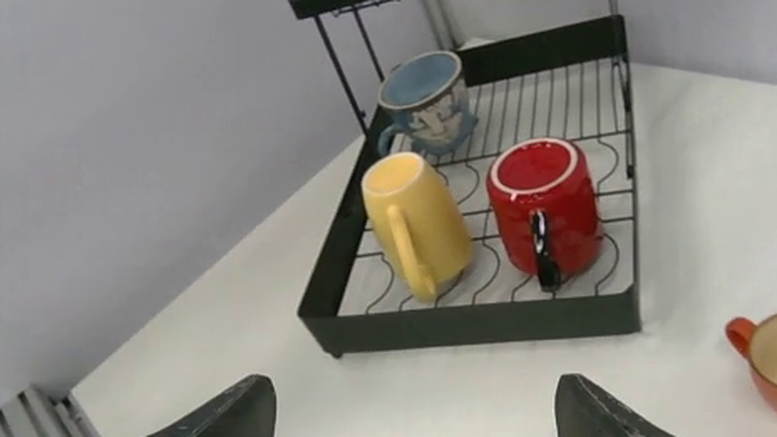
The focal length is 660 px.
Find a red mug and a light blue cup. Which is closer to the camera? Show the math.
Red mug: pixel (540, 185), depth ≈ 51.2 cm
Light blue cup: pixel (424, 92), depth ≈ 66.9 cm
Comparison: 51.2 < 66.9
Closer to the camera: red mug
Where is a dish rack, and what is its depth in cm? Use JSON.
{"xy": [558, 82], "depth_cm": 76.7}
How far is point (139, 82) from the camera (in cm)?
71.8
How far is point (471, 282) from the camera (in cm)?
60.2
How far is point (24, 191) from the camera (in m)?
0.682
